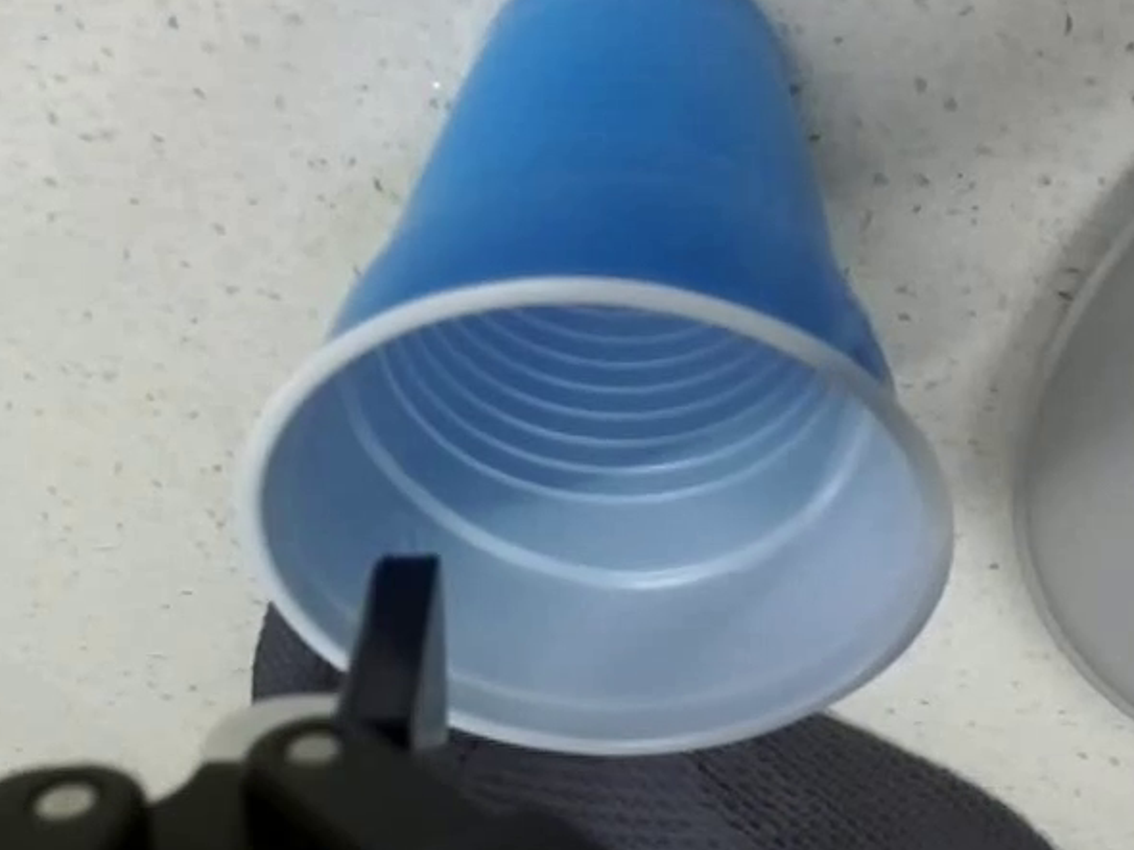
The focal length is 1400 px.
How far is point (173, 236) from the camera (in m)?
0.301
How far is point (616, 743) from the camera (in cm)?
21.4
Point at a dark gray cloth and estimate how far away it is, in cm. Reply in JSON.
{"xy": [804, 814], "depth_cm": 38.0}
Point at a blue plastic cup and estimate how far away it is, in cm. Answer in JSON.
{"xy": [591, 411], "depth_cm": 24.4}
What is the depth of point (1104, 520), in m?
0.323
